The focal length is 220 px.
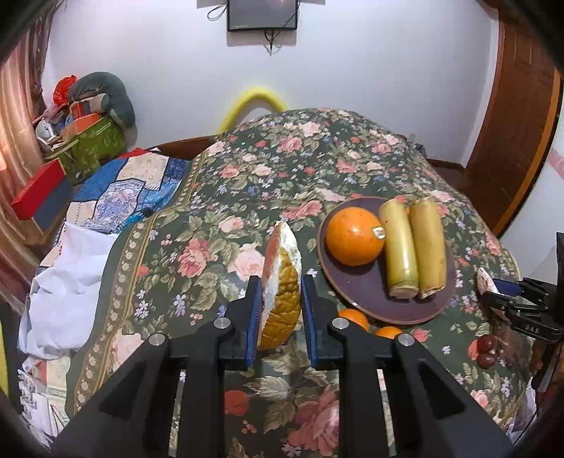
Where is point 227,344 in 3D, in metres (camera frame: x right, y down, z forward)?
(-0.020, 0.043, 0.069)

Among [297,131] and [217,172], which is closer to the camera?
[217,172]

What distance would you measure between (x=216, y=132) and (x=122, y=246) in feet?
4.267

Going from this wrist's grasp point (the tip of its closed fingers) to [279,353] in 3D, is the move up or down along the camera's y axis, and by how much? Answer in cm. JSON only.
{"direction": "down", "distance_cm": 7.4}

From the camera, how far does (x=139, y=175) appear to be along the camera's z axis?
0.672 meters

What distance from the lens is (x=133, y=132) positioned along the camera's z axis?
1.196m

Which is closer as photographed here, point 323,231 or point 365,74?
point 323,231

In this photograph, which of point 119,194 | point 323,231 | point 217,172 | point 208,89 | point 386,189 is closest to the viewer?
point 323,231

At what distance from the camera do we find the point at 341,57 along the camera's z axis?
104.4 centimetres

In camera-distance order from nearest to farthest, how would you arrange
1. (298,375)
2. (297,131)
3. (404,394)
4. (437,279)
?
(404,394)
(298,375)
(437,279)
(297,131)

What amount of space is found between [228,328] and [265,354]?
11.2cm

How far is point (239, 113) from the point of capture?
125.8cm

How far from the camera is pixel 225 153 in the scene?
1.741 feet

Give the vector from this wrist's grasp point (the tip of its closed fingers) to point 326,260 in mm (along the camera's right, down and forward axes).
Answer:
(47, 2, 99)

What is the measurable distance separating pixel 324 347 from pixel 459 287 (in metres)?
0.257

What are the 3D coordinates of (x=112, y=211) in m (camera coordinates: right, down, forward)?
(-0.555, -0.051, 0.549)

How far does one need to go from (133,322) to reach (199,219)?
0.546ft

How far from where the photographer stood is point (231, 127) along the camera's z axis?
132.2 centimetres

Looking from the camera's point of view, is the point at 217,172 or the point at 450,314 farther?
the point at 217,172

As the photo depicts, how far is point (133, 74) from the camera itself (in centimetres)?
89.3

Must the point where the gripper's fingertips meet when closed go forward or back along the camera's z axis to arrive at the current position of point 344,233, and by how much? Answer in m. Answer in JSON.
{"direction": "forward", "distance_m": 0.081}

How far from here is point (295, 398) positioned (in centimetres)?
13.2

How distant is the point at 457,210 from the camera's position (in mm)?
319

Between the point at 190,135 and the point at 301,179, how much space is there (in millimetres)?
1248

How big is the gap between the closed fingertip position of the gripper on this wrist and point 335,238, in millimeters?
105

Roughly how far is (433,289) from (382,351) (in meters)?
0.172

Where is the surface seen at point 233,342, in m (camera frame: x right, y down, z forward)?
(-0.018, 0.042, 0.070)
